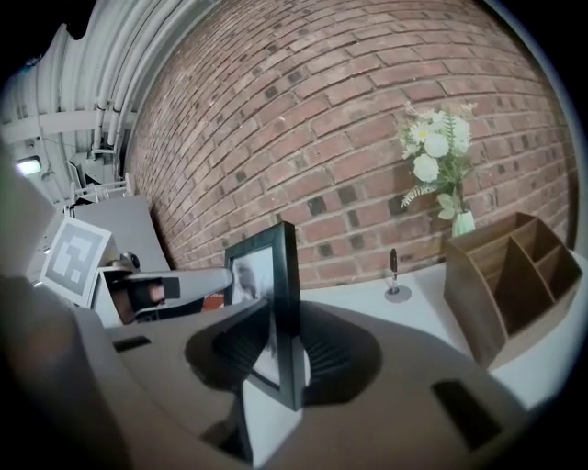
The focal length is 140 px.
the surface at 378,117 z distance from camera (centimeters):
21.5
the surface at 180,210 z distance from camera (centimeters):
59.3
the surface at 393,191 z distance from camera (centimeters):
25.1
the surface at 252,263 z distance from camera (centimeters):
13.4
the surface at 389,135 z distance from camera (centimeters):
21.9
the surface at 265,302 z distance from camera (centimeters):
10.4
